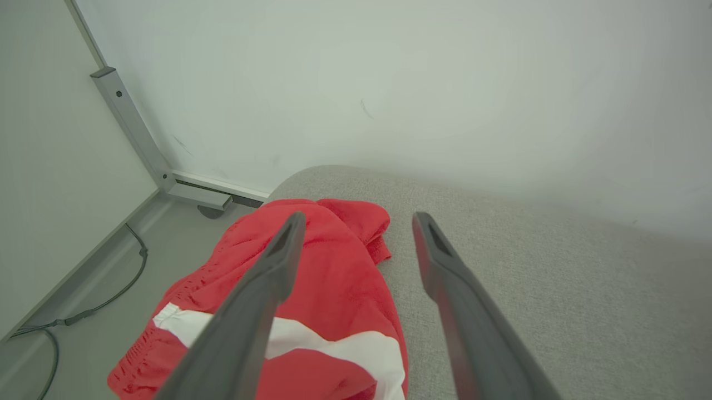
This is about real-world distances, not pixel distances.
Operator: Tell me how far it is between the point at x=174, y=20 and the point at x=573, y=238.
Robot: Approx. 25.5 in.
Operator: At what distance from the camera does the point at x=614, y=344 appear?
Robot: Approx. 8.1 in.
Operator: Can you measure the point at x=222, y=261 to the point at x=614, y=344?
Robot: Approx. 12.9 in.
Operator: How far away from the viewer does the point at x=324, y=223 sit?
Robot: Approx. 9.4 in.
